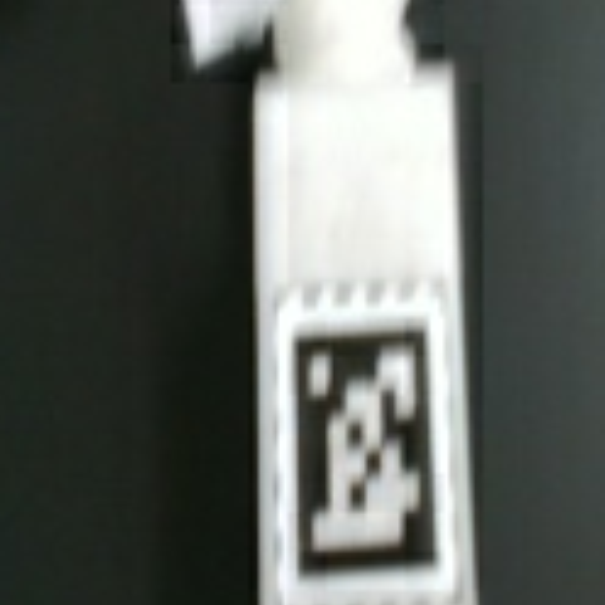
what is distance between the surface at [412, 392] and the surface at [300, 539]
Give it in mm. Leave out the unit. 20
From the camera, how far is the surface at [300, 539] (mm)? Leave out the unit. 107
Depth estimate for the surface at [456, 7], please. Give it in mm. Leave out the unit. 154
